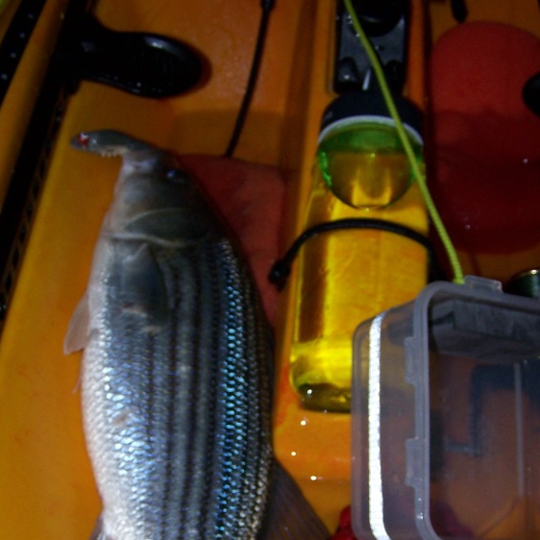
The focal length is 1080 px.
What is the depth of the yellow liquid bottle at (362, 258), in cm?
73.9
